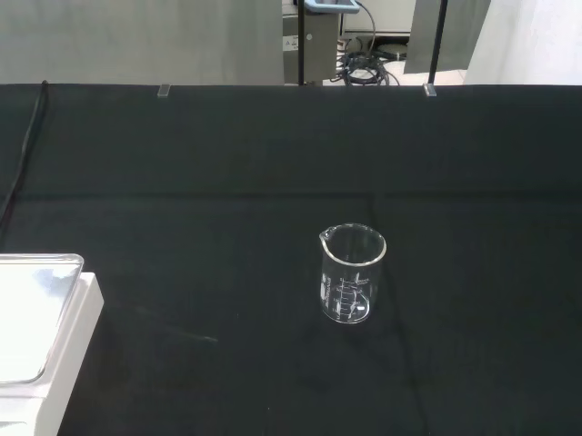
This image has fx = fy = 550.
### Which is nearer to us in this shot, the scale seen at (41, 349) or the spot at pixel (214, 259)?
the scale seen at (41, 349)

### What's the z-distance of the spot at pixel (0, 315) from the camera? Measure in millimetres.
about 564 millimetres

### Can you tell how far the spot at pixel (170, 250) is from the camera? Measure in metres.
about 0.72 metres

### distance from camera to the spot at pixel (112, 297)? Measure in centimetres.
about 66 centimetres

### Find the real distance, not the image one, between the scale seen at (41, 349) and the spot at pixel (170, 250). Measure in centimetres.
about 22 centimetres

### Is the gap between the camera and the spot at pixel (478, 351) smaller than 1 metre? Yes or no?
yes

